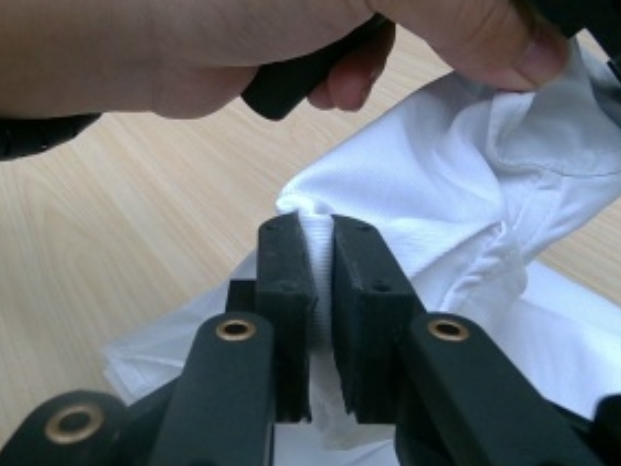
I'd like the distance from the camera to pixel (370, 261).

About 3.4 inches

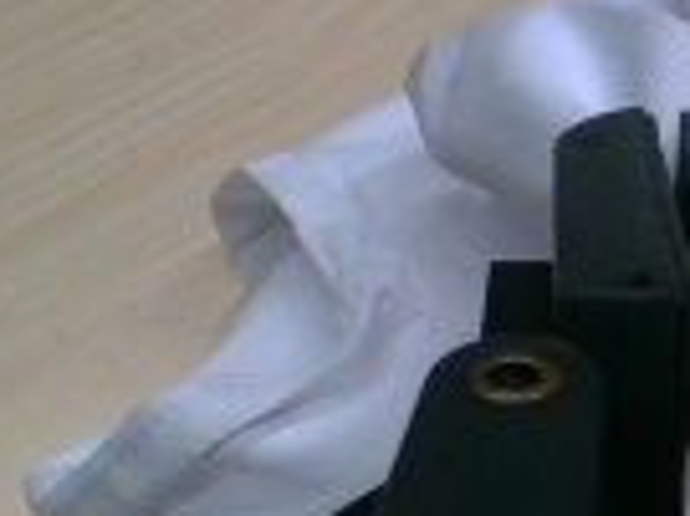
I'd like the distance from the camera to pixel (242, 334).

About 8.4 inches

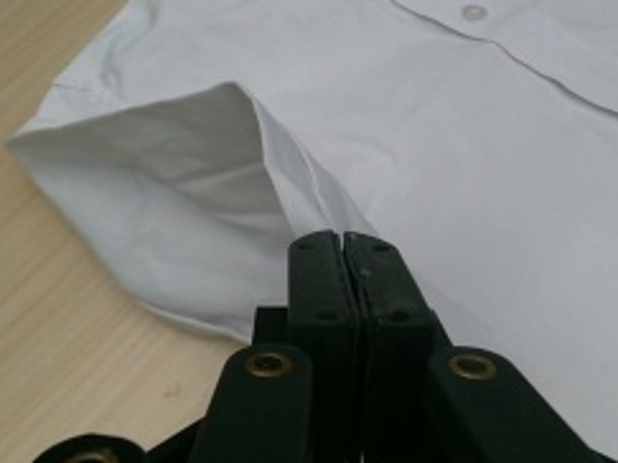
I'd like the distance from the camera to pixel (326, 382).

About 3.2 inches

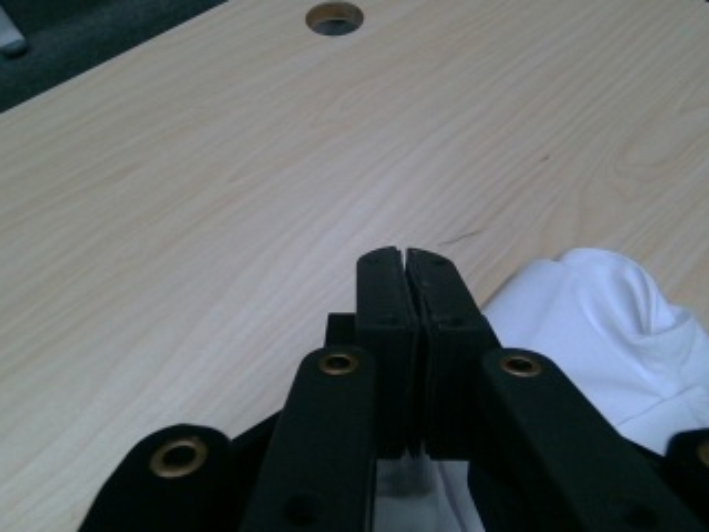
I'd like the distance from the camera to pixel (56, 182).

About 12.7 inches

